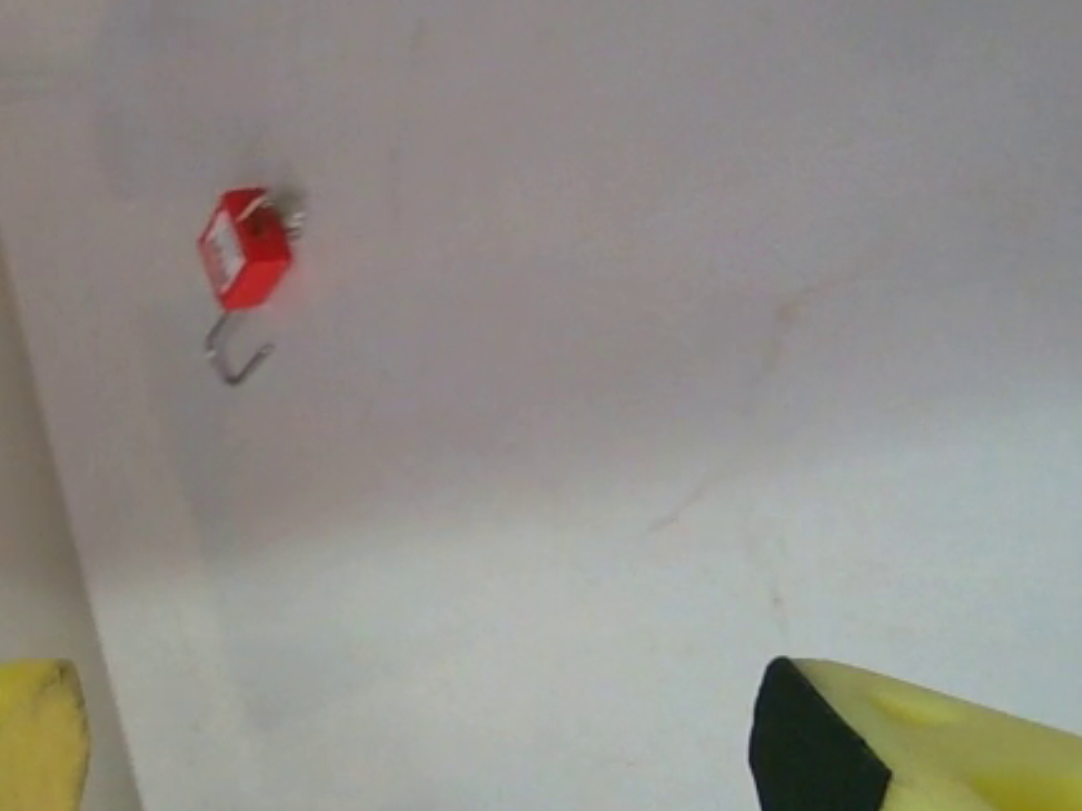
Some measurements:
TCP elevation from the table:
16 cm.
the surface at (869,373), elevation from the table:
0 cm.
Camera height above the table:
21 cm.
